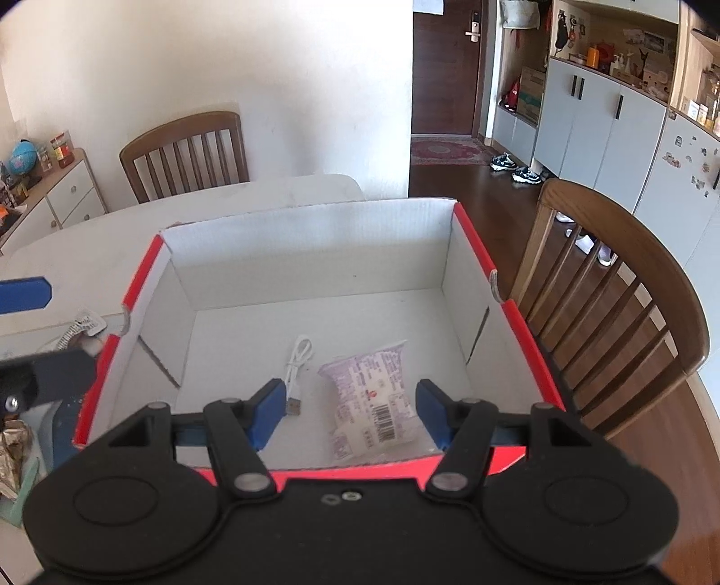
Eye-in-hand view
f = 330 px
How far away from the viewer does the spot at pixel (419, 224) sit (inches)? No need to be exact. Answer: 12 inches
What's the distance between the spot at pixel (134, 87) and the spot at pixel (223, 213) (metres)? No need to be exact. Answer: 0.90 metres
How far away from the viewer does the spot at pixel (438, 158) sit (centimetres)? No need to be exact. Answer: 234 centimetres
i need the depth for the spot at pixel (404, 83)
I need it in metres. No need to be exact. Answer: 0.98 metres
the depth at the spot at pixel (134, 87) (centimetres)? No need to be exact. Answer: 80 centimetres
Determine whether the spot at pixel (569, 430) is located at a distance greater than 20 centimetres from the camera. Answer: no
